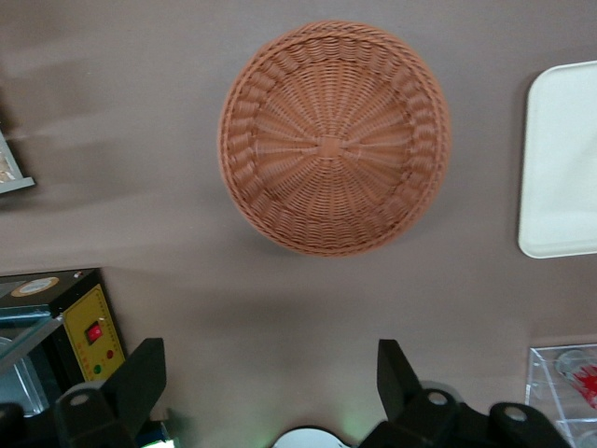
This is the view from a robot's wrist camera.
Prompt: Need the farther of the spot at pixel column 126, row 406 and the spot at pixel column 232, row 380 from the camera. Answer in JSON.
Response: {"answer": "spot at pixel column 232, row 380"}

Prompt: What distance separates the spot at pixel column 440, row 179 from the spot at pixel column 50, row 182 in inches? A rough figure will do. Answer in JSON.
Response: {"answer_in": 22}

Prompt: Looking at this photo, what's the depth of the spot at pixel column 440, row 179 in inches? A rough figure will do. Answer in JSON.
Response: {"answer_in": 18}

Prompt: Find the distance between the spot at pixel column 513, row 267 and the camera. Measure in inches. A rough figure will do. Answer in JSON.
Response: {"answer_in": 22}

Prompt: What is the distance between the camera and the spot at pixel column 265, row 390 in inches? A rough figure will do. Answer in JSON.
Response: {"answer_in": 26}

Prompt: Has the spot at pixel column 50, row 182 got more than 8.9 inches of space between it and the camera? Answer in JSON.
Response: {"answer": true}

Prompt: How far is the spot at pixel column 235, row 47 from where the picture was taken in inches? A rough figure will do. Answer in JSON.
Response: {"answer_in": 19}

